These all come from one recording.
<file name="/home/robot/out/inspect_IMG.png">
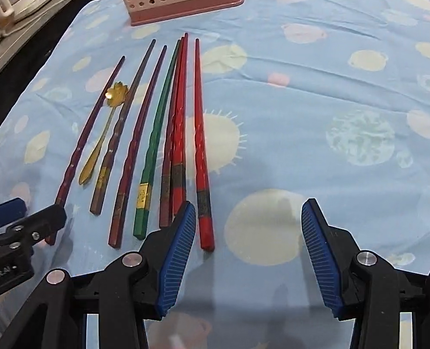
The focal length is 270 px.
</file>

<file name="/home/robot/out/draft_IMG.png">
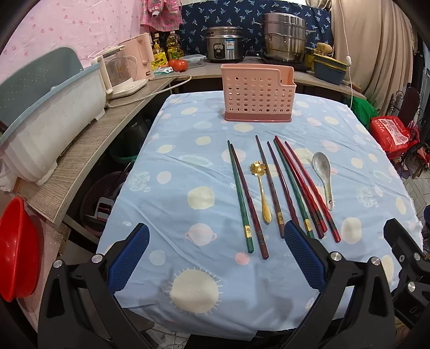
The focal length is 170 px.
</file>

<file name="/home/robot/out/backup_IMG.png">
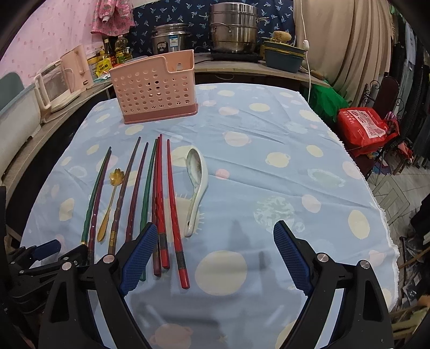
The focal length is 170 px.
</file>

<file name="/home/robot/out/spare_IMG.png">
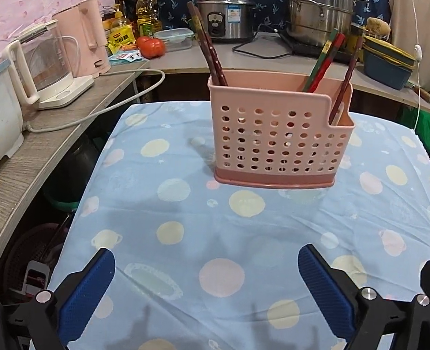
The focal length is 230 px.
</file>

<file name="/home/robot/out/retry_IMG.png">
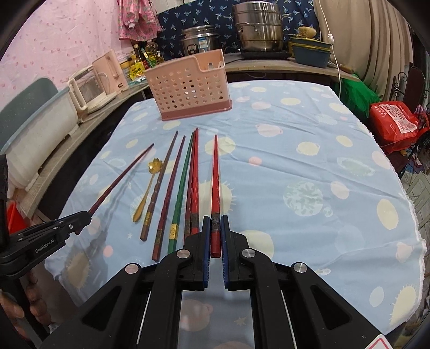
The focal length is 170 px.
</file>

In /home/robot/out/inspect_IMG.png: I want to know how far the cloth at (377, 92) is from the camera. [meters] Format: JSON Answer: {"result_m": 0.187}
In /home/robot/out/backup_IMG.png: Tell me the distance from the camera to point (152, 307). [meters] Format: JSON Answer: {"result_m": 0.121}
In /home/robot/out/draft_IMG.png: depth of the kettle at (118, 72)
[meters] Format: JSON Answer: {"result_m": 0.481}
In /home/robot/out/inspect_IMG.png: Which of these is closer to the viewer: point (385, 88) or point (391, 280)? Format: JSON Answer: {"result": "point (391, 280)"}
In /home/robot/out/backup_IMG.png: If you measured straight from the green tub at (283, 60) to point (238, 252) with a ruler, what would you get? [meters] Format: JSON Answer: {"result_m": 0.835}
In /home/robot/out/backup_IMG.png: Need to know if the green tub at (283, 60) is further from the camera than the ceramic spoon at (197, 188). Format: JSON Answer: {"result": true}
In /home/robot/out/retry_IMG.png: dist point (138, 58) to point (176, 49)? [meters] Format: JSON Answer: {"result_m": 0.413}
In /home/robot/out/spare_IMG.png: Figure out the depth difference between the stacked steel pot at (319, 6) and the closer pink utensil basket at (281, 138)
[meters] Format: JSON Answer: {"result_m": 0.291}
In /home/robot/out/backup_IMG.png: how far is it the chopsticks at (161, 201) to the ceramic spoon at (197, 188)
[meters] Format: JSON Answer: {"result_m": 0.050}
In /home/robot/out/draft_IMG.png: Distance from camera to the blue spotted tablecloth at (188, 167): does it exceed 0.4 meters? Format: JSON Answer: {"result": false}
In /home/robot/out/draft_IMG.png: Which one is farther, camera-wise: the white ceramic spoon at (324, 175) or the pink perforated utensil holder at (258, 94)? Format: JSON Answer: {"result": "pink perforated utensil holder"}
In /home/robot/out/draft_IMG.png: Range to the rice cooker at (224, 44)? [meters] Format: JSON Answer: {"result_m": 0.779}
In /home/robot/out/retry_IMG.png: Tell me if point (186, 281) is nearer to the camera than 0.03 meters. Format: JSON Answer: {"result": false}
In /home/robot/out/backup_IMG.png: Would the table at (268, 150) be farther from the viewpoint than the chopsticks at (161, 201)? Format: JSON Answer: {"result": true}
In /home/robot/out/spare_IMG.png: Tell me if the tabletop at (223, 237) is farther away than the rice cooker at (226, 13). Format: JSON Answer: {"result": false}
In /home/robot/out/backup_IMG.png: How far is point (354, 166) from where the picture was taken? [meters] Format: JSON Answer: {"result_m": 0.244}
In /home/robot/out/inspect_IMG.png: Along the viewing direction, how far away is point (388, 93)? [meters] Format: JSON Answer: {"result_m": 0.184}
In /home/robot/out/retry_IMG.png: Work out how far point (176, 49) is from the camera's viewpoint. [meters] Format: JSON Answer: {"result_m": 1.026}
